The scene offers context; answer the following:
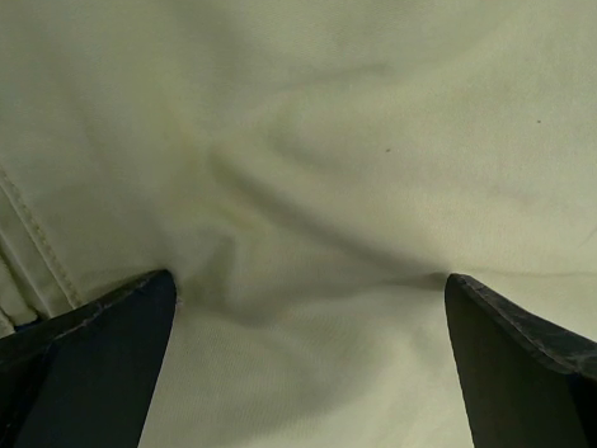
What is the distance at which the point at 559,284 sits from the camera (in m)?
0.185

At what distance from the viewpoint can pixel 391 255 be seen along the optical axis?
0.165 m

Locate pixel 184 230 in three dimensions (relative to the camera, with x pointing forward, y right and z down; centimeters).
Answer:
(15.3, -3.4, 0.2)

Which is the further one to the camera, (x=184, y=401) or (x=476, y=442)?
(x=184, y=401)

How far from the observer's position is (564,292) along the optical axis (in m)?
0.187

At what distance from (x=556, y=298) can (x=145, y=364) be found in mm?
151

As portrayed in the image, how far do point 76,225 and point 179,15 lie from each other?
0.066m

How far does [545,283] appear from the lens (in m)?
0.183

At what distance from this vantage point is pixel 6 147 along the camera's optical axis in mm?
133

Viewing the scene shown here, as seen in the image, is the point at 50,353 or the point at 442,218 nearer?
the point at 50,353

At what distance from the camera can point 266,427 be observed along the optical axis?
6.97 inches

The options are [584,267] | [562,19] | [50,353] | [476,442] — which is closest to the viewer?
[50,353]

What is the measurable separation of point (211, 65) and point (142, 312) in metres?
0.067

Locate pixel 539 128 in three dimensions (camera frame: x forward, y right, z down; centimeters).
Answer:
(15.4, 7.7, -3.0)

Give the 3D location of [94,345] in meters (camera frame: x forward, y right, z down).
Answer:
(0.104, -0.042, 0.025)

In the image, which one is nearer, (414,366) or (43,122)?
(43,122)

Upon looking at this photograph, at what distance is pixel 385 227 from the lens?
0.526 ft

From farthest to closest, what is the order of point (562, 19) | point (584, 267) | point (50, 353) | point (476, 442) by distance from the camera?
point (584, 267)
point (562, 19)
point (476, 442)
point (50, 353)

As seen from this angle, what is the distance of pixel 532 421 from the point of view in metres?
0.084

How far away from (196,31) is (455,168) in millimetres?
85

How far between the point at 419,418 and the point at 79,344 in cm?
14.6

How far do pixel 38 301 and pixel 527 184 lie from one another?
15.7 centimetres

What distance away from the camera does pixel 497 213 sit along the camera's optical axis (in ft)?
0.536
